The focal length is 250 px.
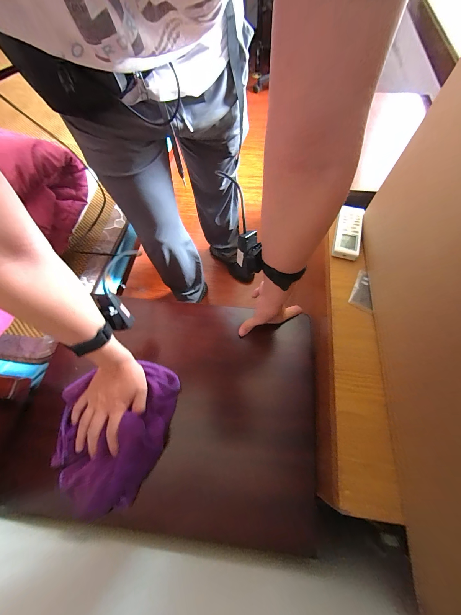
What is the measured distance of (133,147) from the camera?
476mm

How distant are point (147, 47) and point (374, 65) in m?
0.195

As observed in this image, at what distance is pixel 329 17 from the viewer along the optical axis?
0.153 meters

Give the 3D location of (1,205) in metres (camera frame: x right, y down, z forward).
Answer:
(-0.212, -0.094, 0.230)

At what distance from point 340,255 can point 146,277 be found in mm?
899

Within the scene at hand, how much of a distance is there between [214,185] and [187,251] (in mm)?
211

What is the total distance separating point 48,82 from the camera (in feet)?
1.253

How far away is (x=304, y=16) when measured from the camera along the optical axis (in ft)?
0.516

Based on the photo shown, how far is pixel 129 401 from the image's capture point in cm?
43.4

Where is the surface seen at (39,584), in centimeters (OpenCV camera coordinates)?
(-24.7, 35.8, 32.1)

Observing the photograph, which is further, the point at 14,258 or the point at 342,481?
the point at 342,481

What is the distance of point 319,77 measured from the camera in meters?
0.174

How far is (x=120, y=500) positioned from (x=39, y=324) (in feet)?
0.989

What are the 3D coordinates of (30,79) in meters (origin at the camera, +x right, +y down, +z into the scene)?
(-0.300, -0.343, 0.372)

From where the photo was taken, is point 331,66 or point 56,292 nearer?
point 331,66

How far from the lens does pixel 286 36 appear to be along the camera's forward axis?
6.70 inches

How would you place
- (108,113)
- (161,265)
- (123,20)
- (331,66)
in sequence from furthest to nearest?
(161,265) → (108,113) → (123,20) → (331,66)

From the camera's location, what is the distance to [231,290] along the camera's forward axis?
1.112m

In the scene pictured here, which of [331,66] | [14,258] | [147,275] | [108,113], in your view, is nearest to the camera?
[331,66]

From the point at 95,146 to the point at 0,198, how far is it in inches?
12.05

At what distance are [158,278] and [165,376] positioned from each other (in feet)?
2.485

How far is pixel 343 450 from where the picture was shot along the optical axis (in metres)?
0.338

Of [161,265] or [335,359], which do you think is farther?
[161,265]
